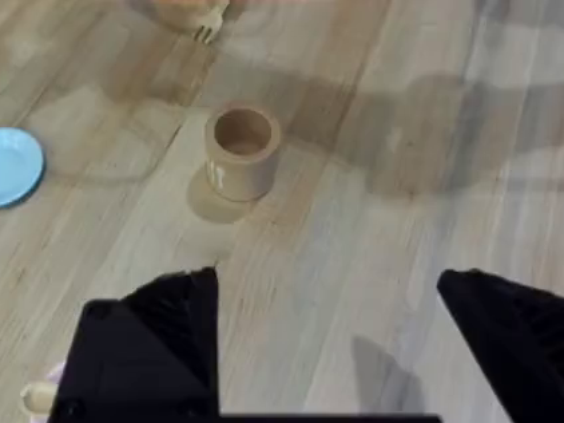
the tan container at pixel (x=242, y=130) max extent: 7.7 cm
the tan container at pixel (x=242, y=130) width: 5.2 cm
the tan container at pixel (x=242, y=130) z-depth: 38.9 cm
